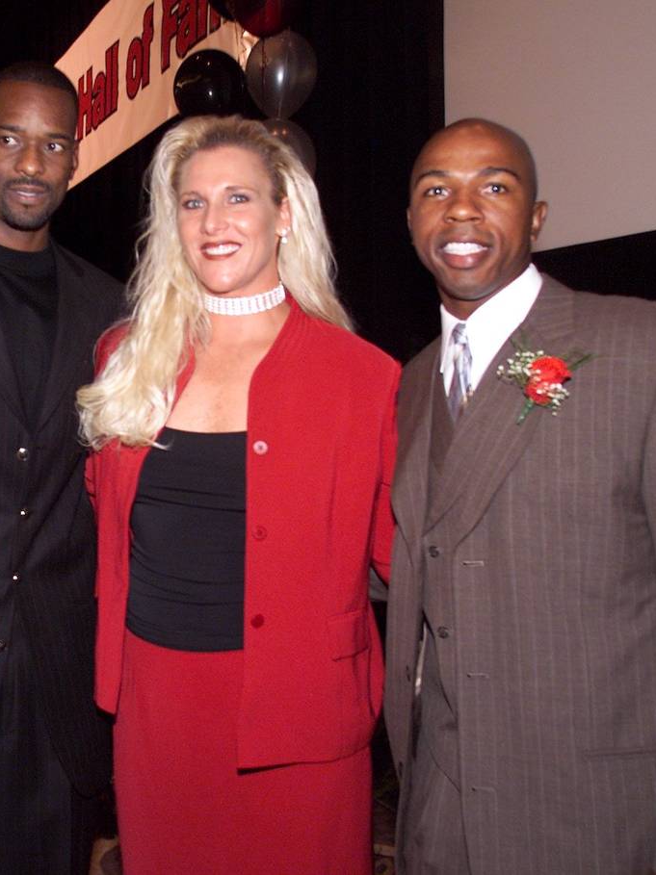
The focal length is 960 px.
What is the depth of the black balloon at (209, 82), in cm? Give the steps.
Endpoints: (172, 84), (244, 84)
Real size ≈ 29.0 cm
Size in pixels = 244 − 172 = 72 px
Depth = focal length × real size / size in pixels = 960 × 29.0 / 72 = 386.7 cm
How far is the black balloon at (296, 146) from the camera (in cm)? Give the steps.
Endpoints: (264, 120), (315, 174)
Real size ≈ 25.9 cm
Size in pixels = √((315 − 264)² + (174 − 120)²) = 74 px
Depth = focal length × real size / size in pixels = 960 × 25.9 / 74 = 336.0 cm
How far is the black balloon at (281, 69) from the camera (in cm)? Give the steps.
Endpoints: (285, 30), (285, 120)
Real size ≈ 32.9 cm
Size in pixels = 120 − 30 = 90 px
Depth = focal length × real size / size in pixels = 960 × 32.9 / 90 = 350.9 cm
